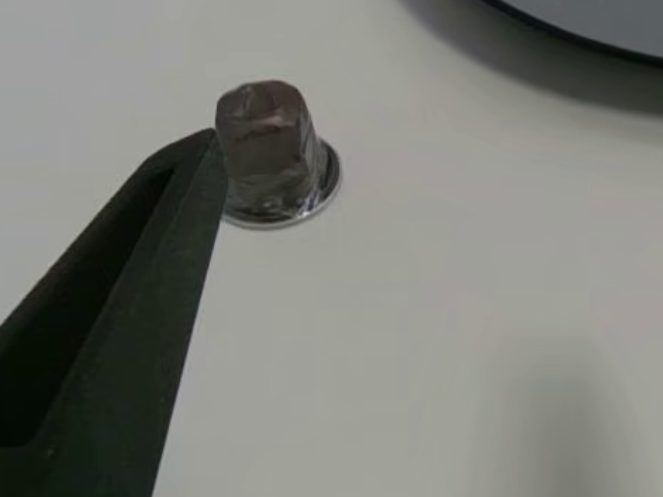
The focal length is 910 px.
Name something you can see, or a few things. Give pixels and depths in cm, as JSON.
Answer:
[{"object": "small brown capsule", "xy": [270, 149], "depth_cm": 23.0}]

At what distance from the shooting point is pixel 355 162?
0.839ft

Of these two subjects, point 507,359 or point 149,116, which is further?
point 149,116

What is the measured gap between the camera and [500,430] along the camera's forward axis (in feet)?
0.644

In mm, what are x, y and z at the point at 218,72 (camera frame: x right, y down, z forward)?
(-33, -55, 290)

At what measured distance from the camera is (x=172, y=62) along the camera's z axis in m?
0.295

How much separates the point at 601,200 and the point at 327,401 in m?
0.091

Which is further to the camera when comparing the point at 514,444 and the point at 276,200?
the point at 276,200

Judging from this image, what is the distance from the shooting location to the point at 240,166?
23.3 cm

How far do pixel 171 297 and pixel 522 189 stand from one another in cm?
15.3

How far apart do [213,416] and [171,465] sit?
1.3cm

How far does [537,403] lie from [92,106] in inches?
6.41

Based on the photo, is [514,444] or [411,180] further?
[411,180]

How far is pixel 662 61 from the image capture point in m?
0.233

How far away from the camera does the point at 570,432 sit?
0.193 metres

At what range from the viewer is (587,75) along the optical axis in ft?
0.886

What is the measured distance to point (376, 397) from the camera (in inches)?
8.12

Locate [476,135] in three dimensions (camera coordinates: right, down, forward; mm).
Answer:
(42, -32, 257)
